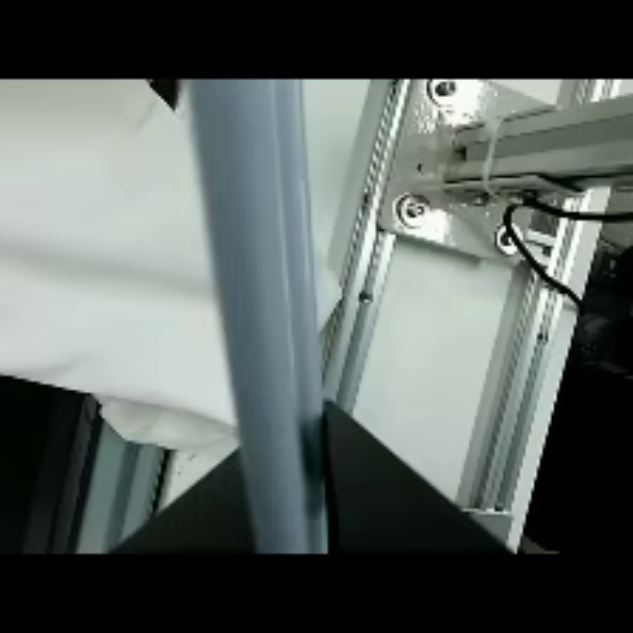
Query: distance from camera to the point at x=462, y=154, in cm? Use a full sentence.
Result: Measured from the camera, the point at x=462, y=154 is 39.2 cm away.
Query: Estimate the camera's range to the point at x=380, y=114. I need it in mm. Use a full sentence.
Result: The point at x=380, y=114 appears at a camera distance of 388 mm.
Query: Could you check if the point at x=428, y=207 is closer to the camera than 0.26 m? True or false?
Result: False.
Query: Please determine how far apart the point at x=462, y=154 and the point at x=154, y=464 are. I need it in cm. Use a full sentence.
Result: Measured point to point, the point at x=462, y=154 and the point at x=154, y=464 are 24.9 cm apart.
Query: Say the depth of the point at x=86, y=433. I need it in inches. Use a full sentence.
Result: Relative to the camera, the point at x=86, y=433 sits at a depth of 14.3 in.
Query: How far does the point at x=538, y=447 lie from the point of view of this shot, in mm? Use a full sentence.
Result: Seen from the camera, the point at x=538, y=447 lies at a depth of 461 mm.
